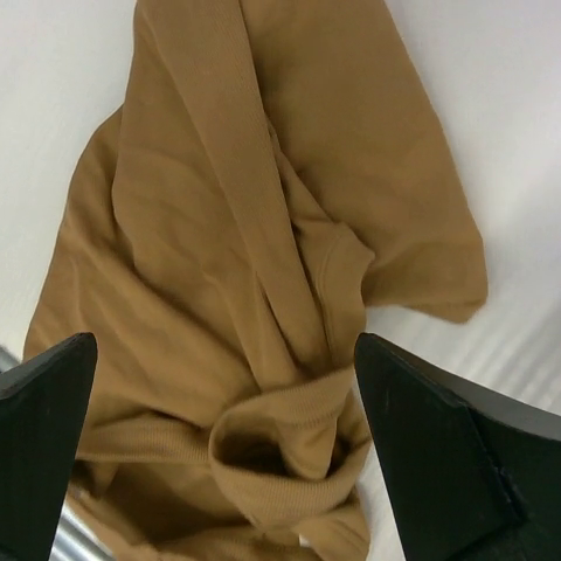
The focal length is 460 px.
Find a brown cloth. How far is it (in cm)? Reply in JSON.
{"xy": [269, 192], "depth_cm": 22.8}
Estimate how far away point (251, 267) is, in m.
0.255
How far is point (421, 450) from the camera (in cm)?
10.1
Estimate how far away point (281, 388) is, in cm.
24.6
